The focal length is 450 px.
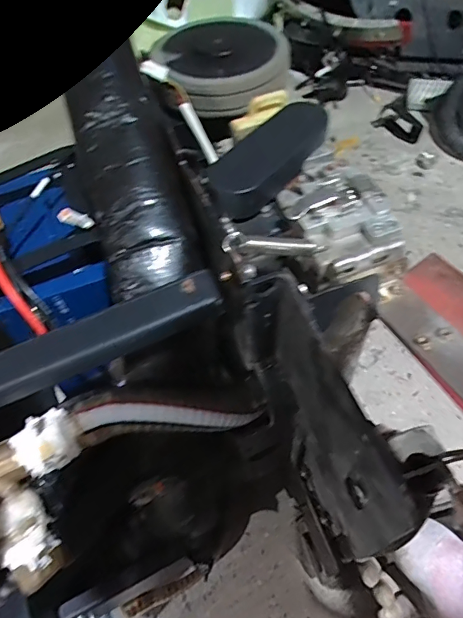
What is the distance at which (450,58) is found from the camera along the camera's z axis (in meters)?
0.964

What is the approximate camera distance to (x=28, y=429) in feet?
0.899

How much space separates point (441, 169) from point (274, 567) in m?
0.794

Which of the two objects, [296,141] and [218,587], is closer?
[296,141]

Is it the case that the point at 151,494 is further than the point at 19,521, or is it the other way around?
the point at 151,494

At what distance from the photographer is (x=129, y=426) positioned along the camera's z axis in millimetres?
285

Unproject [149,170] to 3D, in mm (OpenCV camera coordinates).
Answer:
(-60, -101, 327)

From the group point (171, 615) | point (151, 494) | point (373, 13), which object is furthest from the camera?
point (373, 13)

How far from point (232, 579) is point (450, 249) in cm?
65.7

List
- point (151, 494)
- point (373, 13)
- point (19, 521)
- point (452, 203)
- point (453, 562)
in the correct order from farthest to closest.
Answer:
1. point (373, 13)
2. point (452, 203)
3. point (453, 562)
4. point (151, 494)
5. point (19, 521)

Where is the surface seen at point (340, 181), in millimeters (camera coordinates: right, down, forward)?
(81, -94, 332)

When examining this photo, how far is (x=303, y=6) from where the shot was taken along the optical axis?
1011 mm

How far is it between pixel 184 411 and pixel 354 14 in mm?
1010

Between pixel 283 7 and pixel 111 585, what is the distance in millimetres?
1185

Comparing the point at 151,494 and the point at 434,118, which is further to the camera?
the point at 434,118

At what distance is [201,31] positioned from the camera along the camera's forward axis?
47.9cm

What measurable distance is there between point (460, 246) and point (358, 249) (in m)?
0.615

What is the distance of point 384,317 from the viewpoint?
0.954 ft

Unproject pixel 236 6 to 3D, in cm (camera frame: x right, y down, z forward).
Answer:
(1.2, -74.0, 109.7)

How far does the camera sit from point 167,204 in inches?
12.90

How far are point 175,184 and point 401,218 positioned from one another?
63.5cm

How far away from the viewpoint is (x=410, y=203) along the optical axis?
2.862ft

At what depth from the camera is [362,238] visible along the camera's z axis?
12.54 inches
